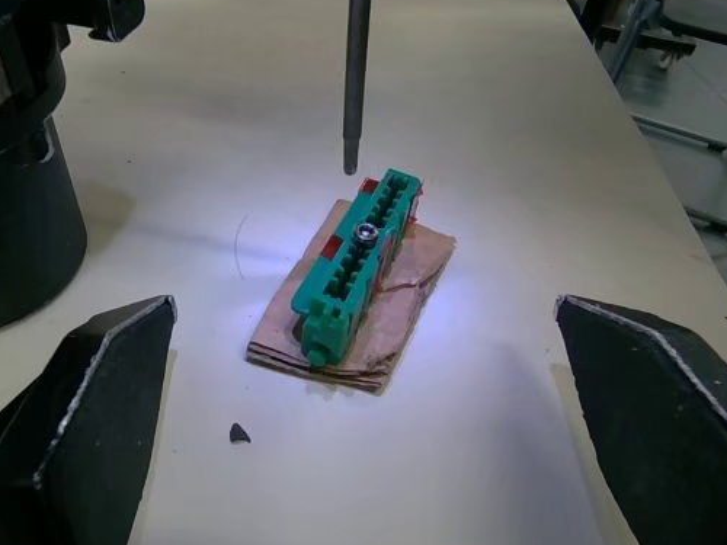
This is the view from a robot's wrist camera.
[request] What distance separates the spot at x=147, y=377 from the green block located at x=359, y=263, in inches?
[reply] Approx. 1.8in
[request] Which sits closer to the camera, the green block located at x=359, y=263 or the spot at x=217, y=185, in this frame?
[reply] The green block located at x=359, y=263
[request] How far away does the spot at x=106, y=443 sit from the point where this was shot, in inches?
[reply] Approx. 2.7in
